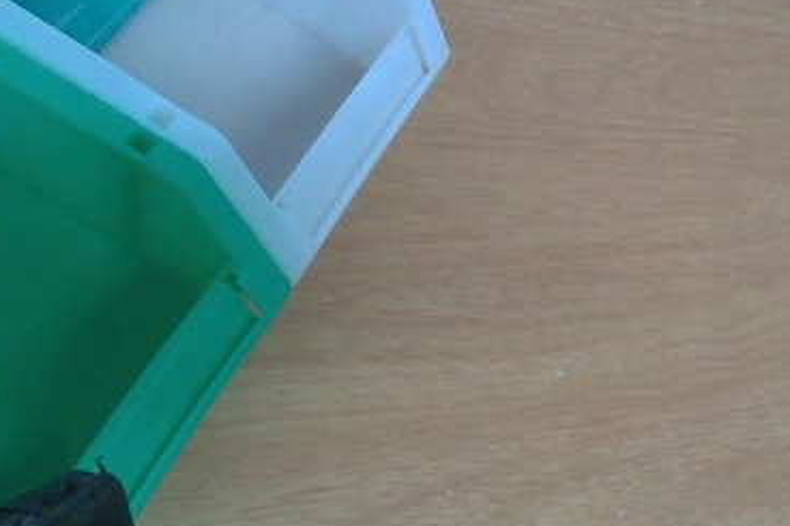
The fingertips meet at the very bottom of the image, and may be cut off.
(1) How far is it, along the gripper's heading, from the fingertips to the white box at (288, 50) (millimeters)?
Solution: Roughly 276 millimeters.
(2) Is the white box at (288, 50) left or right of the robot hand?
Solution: My answer: left.
